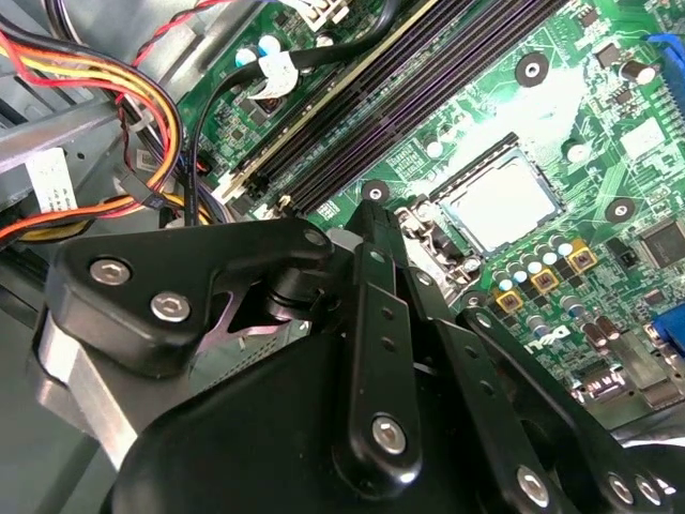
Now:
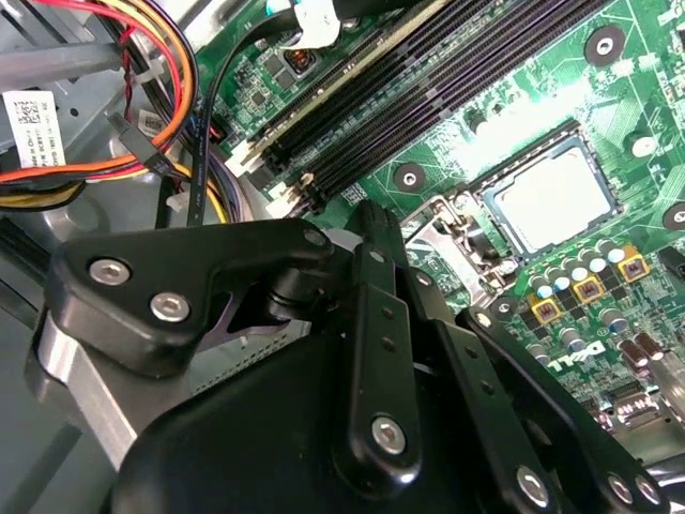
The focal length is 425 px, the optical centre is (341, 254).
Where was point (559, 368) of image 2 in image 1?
[531, 352]
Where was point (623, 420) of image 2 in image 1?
[593, 395]
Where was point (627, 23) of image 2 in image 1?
[549, 49]
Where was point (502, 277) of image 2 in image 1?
[468, 274]
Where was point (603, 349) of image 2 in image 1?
[568, 332]
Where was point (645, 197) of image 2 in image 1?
[587, 196]
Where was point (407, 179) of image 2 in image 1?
[373, 194]
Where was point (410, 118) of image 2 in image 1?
[369, 142]
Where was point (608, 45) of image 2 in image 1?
[535, 69]
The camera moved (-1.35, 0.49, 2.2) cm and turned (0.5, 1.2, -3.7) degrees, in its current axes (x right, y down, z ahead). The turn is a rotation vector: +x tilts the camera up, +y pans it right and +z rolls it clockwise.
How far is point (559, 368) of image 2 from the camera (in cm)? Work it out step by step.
In image 1: (531, 352)
Lens distortion: small
With the camera's turn undone = (531, 352) rotated by (-0.5, -1.2, 3.7) degrees = (514, 367)
Shift in x = 514 − 559 = -45 px
Pixels from centre = 514 − 341 = 173 px
Depth = (focal length × move right − pixels from centre × move ahead) / shift = (425 × (-1.35) − 173 × 2.2) / (-45) = (-573.75 − 380.6) / (-45) = -954.35 / (-45) = 21.2 cm
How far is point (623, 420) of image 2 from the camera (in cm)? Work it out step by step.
In image 1: (593, 395)
Lens distortion: small
With the camera's turn undone = (593, 395) rotated by (-0.5, -1.2, 3.7) degrees = (572, 413)
Shift in x = 572 − 623 = -51 px
Pixels from centre = 572 − 341 = 231 px
Depth = (focal length × move right − pixels from centre × move ahead) / shift = (425 × (-1.35) − 231 × 2.2) / (-51) = (-573.75 − 508.2) / (-51) = -1081.95 / (-51) = 21.2 cm
